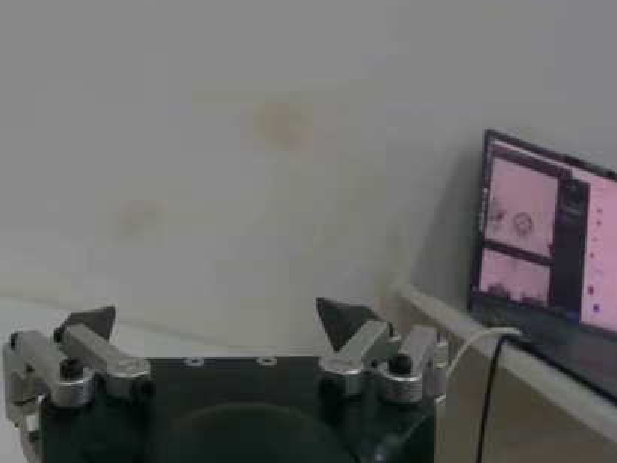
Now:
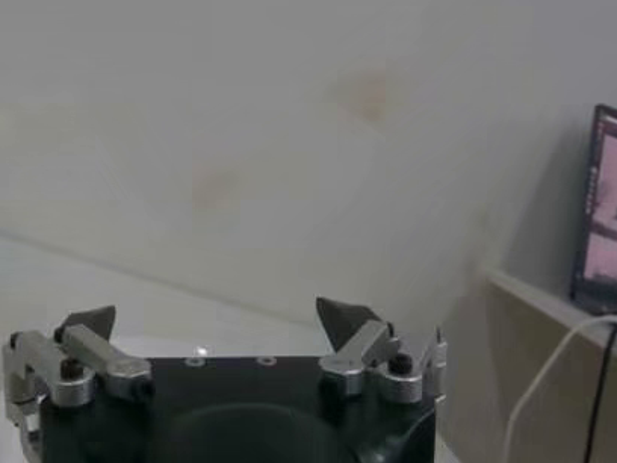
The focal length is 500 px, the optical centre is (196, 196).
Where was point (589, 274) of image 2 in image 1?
[483, 286]
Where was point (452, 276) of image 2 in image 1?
[367, 292]
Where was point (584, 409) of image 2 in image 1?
[478, 415]
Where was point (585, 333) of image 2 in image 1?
[477, 345]
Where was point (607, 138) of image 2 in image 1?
[496, 160]
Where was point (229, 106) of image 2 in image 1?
[146, 136]
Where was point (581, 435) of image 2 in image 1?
[476, 439]
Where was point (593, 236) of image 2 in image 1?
[486, 251]
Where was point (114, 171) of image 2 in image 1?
[32, 203]
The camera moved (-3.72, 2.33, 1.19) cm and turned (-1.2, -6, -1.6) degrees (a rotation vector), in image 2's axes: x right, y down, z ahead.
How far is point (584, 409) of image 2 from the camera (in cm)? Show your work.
Match in image 1: (478, 415)
Lens distortion: too large to triangulate
Estimated depth ~ 51.4 cm
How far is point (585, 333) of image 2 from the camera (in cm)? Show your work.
Match in image 1: (477, 345)
Lens distortion: too large to triangulate
Estimated depth ~ 51.8 cm
